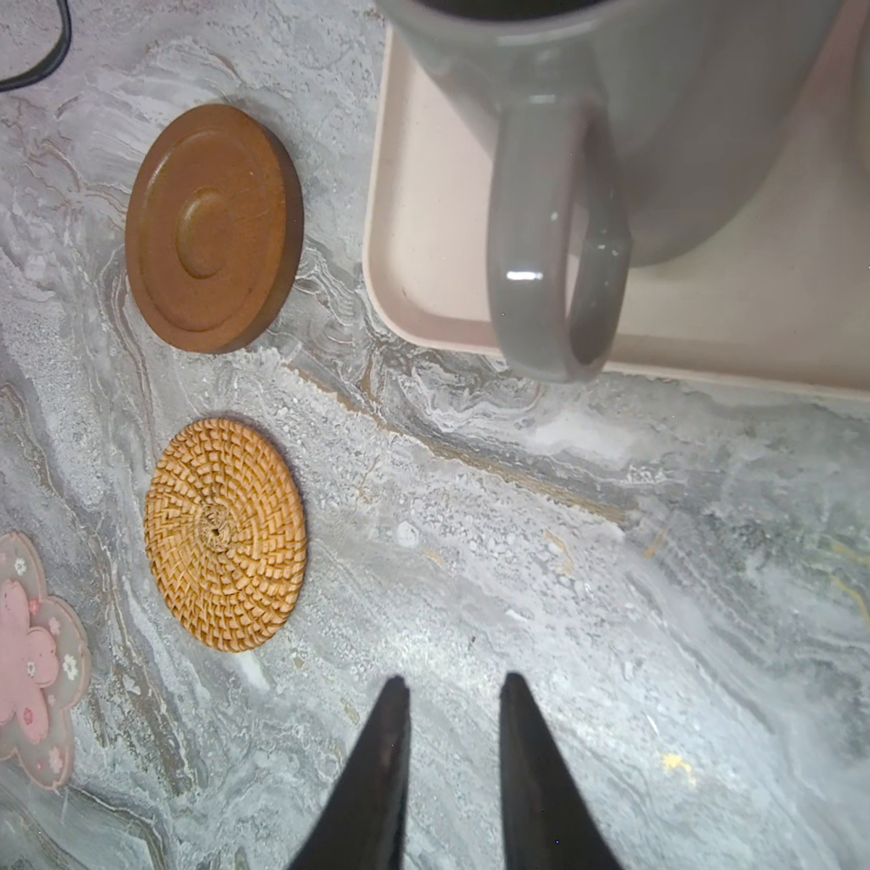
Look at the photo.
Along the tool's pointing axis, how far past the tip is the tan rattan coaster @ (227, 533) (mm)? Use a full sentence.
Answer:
Looking down the gripper's axis, the fingertips are behind the tan rattan coaster @ (227, 533) by 132 mm.
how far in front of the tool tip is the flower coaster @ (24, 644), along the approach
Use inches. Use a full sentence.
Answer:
The approach depth from the fingertips to the flower coaster @ (24, 644) is about 6.6 in.
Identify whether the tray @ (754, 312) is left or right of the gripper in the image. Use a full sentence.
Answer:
With respect to the fingers, the tray @ (754, 312) is located on the right.
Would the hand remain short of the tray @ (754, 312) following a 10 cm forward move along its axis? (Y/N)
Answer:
N
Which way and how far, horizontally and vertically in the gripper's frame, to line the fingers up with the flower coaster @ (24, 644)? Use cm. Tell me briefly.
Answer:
It's 28.0 cm to the left and 18.0 cm down.
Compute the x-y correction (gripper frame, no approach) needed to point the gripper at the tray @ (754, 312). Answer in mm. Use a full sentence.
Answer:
It's 94 mm to the right and 49 mm up in the gripper's frame.
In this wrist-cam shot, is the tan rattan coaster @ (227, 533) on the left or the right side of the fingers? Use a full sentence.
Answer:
Aligning the TCP with the tan rattan coaster @ (227, 533) requires a shift to the left.
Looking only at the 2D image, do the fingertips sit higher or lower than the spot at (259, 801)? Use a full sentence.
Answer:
In the 2D image, the fingertips appear higher than the spot at (259, 801).
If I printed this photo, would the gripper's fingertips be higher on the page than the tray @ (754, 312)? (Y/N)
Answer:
N.
